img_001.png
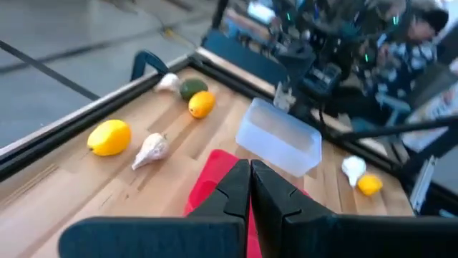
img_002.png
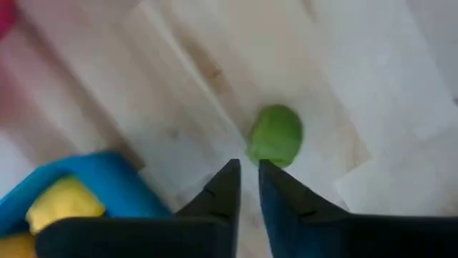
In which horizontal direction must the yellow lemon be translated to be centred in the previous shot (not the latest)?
right
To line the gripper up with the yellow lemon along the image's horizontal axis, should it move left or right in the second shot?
left
